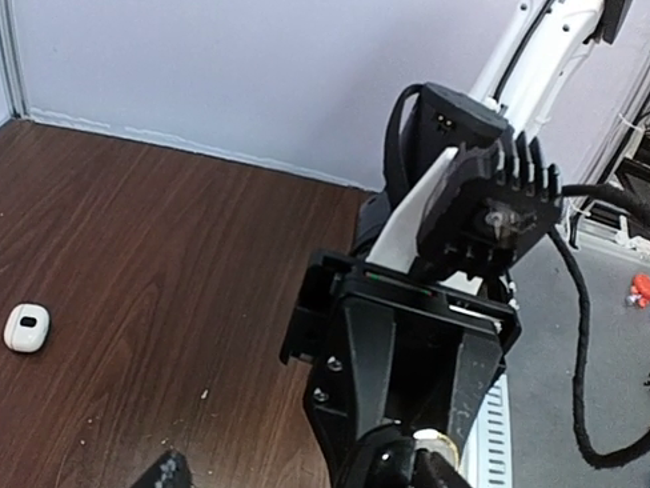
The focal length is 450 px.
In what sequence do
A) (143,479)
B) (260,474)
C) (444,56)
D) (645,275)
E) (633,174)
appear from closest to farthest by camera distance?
(143,479) < (260,474) < (444,56) < (645,275) < (633,174)

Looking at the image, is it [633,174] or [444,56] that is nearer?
[444,56]

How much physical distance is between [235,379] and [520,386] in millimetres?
315

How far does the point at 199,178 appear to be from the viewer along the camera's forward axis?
2.017 ft

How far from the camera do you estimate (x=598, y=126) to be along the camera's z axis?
22.74 inches

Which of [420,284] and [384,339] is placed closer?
[384,339]

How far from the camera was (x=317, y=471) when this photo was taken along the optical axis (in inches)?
14.32

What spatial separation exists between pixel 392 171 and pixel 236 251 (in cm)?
32.4

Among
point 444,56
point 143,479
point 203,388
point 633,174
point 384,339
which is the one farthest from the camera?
point 633,174

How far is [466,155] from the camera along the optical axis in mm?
130

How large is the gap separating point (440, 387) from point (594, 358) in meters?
0.471

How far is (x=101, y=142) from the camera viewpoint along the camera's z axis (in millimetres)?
640

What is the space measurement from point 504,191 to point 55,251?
20.32 inches

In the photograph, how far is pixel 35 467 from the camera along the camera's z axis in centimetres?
30.3

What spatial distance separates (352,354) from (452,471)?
0.246 feet

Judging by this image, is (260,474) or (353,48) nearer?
(260,474)

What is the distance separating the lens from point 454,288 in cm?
19.8

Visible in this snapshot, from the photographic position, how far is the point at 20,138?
61.5cm

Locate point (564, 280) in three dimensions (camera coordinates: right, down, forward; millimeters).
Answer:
(355, 54, 601)

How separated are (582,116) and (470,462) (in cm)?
50.1

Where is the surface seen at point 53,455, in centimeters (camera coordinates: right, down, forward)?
(-23.8, 18.9, 31.6)

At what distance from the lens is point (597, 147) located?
0.600 m

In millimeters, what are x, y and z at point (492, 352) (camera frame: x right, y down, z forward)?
(67, 43, 167)
